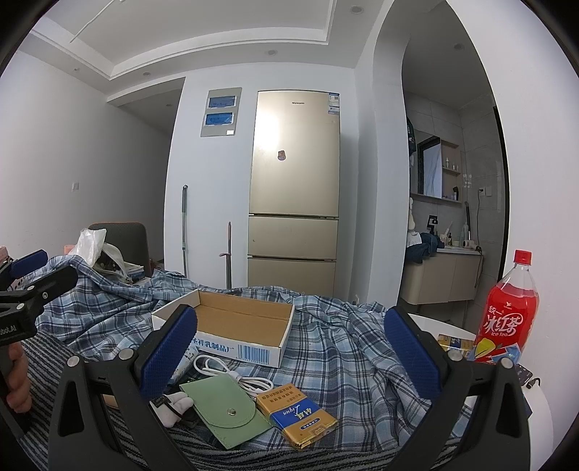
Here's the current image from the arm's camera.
**Question:** How far would I have to move to get from pixel (279,125) to pixel (438,340) in a straight line (feet)? Return JSON.
**Answer:** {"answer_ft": 4.3}

**Question:** Find the distance between pixel (293,377) and the camera. In feet, please. Return JSON.
**Answer:** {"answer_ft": 0.9}

**Question:** How far off is pixel (360,162) from whoever took this picture (feet)? Return JSON.
**Answer:** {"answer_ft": 5.5}

**Question:** How far away does pixel (449,149) sit from the point where this was shot (feet)? Return JSON.
**Answer:** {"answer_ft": 5.4}

**Question:** how far between pixel (360,162) and pixel (213,180)
In feet, please. Return JSON.
**Answer:** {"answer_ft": 4.1}

**Question:** Does the camera see pixel (369,271) at a greater distance than pixel (279,125)? Return JSON.
**Answer:** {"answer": true}

